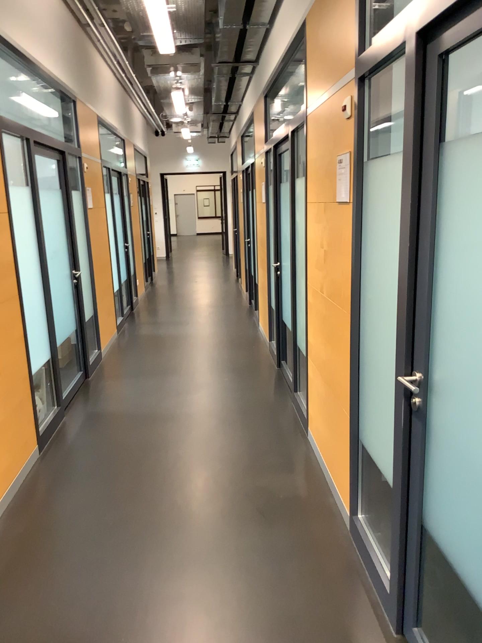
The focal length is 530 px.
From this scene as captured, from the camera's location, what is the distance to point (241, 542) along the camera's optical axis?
2551 millimetres

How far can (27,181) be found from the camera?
3809mm

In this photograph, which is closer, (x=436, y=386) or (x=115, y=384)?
(x=436, y=386)

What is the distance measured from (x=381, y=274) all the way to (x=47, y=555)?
1992mm

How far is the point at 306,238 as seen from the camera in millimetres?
2979

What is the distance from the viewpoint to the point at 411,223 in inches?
65.3

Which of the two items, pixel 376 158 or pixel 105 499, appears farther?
pixel 105 499

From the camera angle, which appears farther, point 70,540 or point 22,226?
point 22,226

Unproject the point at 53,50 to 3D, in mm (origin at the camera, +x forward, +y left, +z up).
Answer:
(4367, 1532, 2161)

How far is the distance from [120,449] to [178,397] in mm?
975

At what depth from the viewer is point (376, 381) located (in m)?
2.07

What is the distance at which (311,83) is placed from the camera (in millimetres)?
2619

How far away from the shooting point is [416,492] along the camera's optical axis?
5.82 feet

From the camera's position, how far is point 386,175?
1.94 metres

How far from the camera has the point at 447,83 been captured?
2.52 metres

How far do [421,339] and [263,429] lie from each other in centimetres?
229

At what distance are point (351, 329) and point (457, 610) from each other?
120 cm

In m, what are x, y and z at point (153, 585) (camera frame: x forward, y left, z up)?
(2.29, 0.37, -1.16)

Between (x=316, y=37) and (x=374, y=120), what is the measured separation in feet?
2.50

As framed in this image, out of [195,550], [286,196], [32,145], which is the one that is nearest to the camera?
[195,550]

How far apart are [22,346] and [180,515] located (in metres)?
1.43

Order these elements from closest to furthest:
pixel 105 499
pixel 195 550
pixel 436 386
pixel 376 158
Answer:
pixel 436 386, pixel 376 158, pixel 195 550, pixel 105 499

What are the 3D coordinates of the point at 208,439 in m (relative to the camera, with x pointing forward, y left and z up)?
(3.66, 0.22, -0.86)
